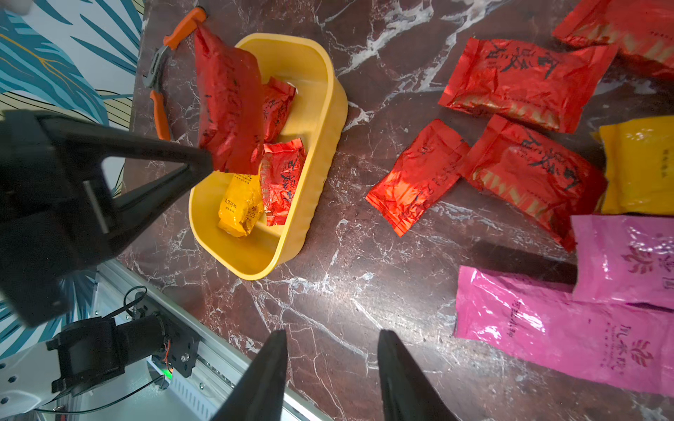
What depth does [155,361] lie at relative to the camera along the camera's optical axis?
0.45m

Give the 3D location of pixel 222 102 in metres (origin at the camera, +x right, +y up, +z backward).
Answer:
(-0.074, 0.067, -0.162)

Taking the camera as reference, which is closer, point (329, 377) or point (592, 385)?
point (592, 385)

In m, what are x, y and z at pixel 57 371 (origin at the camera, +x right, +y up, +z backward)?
(-0.345, -0.194, -0.299)

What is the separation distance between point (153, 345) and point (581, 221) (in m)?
0.57

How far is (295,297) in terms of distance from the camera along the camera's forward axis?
311 millimetres

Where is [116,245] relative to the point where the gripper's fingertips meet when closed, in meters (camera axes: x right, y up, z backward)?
(-0.117, 0.031, -0.033)

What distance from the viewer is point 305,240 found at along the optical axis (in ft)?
1.00

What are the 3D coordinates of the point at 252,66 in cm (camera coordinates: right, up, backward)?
(-6.1, 10.2, -18.5)

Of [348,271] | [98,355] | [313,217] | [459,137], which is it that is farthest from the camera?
[98,355]

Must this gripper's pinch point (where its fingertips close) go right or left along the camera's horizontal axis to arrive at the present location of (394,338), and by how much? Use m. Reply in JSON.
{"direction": "right", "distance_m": 0.023}

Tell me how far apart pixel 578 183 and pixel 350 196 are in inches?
7.46

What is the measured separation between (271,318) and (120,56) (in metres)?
0.66

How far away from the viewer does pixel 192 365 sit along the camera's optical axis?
39.5 centimetres

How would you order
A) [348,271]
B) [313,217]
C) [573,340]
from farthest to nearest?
[313,217] → [348,271] → [573,340]

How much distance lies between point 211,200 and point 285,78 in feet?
0.61

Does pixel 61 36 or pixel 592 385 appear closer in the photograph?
pixel 592 385

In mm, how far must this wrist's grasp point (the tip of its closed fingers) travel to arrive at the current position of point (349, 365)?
216

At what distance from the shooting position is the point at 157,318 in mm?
422

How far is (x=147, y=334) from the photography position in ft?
1.31

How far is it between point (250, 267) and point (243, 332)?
0.445 ft

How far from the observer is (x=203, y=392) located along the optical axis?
0.39 m

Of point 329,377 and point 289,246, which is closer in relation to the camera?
point 289,246

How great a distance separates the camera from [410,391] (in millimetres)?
64

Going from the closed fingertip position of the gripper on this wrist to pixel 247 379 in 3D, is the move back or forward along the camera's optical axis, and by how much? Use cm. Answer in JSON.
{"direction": "back", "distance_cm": 2.7}

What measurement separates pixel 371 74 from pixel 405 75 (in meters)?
0.04

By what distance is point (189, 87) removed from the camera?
43.1 centimetres
